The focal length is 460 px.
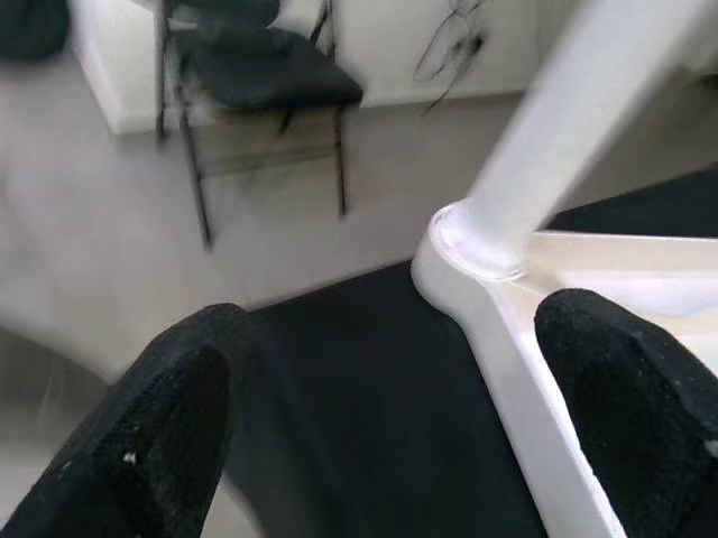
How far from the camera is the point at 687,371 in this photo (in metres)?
0.07

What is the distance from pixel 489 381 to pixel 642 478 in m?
0.22

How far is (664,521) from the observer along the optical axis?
66 mm

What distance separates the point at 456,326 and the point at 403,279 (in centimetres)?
5.2

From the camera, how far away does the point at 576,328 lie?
0.288ft

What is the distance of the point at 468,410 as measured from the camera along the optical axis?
276 mm

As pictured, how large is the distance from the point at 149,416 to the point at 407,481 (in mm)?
208

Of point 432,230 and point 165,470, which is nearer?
point 165,470

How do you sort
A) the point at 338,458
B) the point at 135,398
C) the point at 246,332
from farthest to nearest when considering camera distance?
1. the point at 338,458
2. the point at 246,332
3. the point at 135,398

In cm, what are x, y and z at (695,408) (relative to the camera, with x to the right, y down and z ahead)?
(4.5, 2.0, 6.1)

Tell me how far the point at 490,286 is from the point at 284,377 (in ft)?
0.45

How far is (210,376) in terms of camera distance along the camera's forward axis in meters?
0.08

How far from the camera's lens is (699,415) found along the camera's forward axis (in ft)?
0.20

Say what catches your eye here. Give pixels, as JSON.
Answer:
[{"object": "black folding chair", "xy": [252, 77]}]

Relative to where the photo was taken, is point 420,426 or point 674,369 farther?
point 420,426

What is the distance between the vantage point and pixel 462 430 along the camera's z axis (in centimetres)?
26.7

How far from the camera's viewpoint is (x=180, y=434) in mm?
70

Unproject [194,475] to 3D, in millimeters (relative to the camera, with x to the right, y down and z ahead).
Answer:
(-27, 35, 75)
